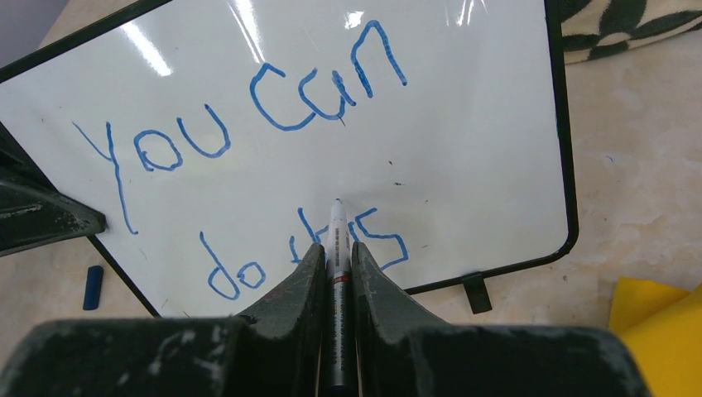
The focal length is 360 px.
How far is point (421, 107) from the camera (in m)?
0.184
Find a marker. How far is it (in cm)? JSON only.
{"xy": [337, 368], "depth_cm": 8.2}
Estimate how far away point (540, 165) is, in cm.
19.7
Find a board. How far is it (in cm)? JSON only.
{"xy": [233, 111], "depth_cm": 18.9}
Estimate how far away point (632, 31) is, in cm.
27.1
